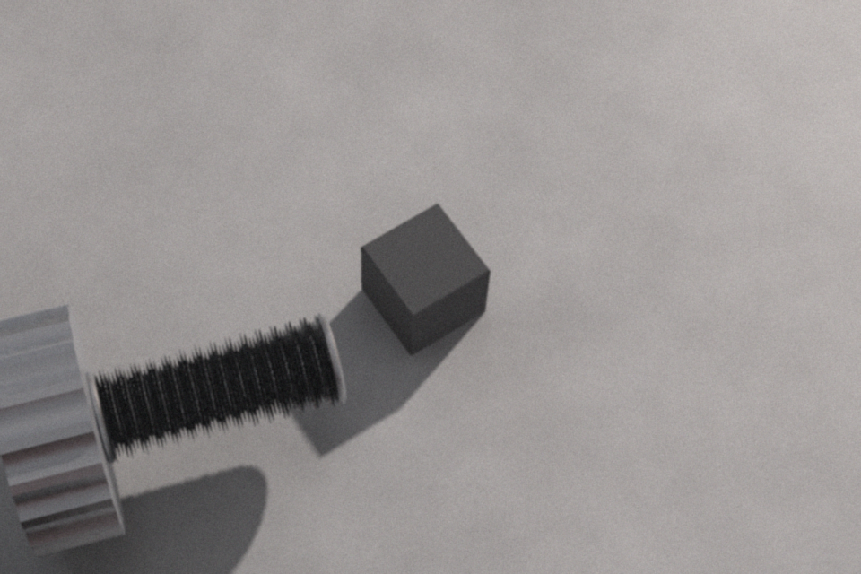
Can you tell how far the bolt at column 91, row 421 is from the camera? roughly 32.5 cm
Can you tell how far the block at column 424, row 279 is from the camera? roughly 36.7 cm
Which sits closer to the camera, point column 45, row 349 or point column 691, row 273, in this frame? point column 45, row 349
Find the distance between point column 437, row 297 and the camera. roughly 36.5 cm
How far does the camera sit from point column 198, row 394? roughly 34.1 cm
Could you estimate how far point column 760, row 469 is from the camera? roughly 37.1 cm
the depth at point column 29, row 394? roughly 32.2 cm
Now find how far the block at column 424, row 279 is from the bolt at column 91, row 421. roughly 8.0 cm
